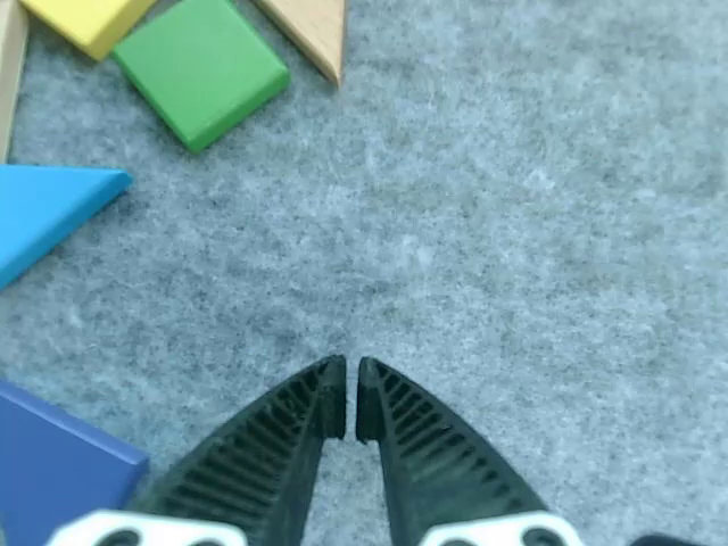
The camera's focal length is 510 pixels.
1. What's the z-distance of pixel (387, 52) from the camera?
approximately 15.2 centimeters
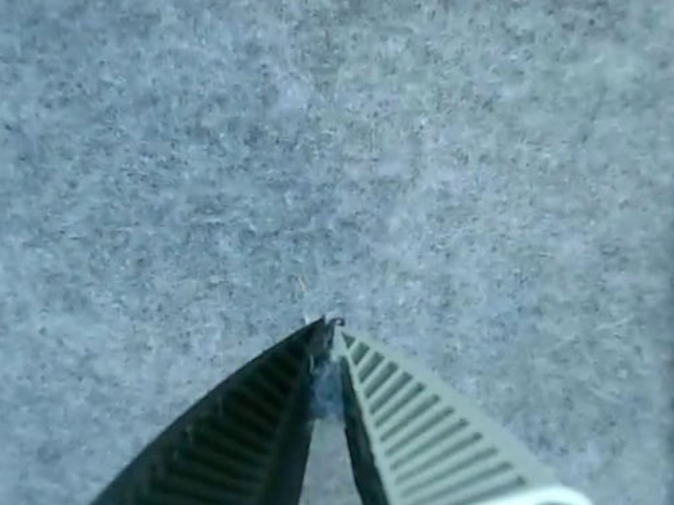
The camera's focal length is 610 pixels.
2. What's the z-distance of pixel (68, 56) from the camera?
approximately 14.5 centimeters
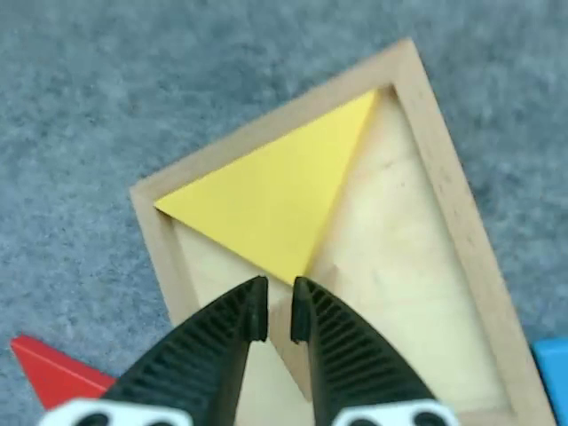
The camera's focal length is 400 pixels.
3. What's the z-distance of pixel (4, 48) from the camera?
approximately 20.0 centimeters
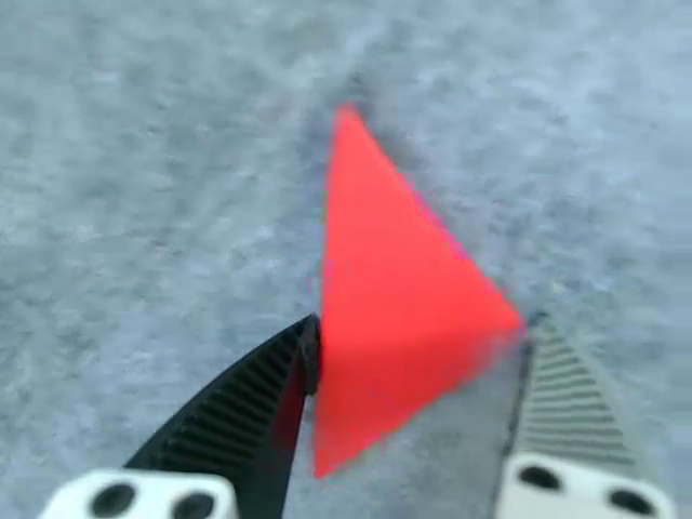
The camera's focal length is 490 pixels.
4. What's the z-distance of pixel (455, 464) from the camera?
approximately 12.9 centimeters
